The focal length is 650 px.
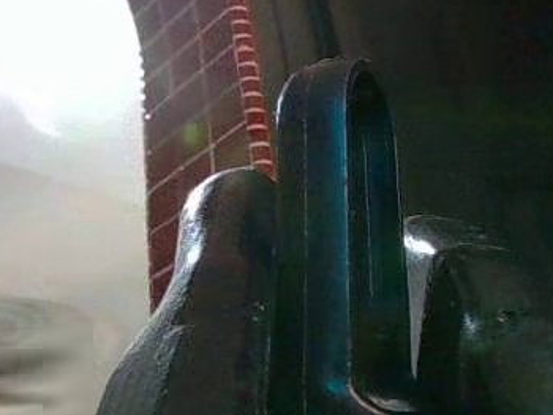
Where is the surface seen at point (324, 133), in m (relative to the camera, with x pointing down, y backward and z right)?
(-0.009, -0.082, 0.006)

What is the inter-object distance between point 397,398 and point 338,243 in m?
0.02

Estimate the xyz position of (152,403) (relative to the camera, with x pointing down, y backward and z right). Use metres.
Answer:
(0.017, -0.058, -0.011)

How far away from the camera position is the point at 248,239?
7.6 cm

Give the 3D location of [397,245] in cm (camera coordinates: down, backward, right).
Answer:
(0.5, -8.3, 1.6)

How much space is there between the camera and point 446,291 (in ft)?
0.23

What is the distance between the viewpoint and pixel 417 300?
7.9 centimetres

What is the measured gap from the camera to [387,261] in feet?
0.27

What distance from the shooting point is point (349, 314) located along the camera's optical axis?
72 millimetres

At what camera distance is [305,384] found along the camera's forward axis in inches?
2.74

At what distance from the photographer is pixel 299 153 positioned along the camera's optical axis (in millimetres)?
82

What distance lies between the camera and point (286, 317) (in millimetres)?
74

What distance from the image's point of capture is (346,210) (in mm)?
78
